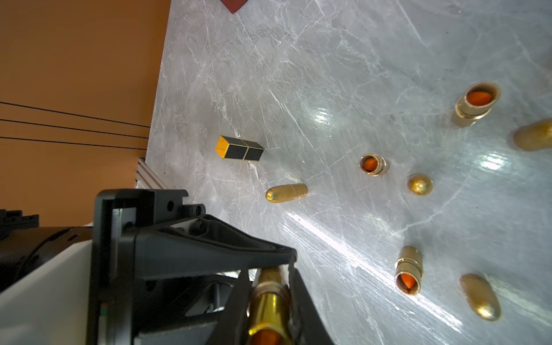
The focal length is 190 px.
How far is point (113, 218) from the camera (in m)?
0.104
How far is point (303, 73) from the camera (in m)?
0.272
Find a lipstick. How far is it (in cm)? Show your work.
Location: (267, 302)
Endpoints: (249, 305), (290, 305)
Span in the image = 290 − 249 = 41 px
Real span ≈ 1.6 cm
Depth = focal length × real span ÷ span in the image = 190 × 1.6 ÷ 41 = 7.4 cm
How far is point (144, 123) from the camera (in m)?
0.606
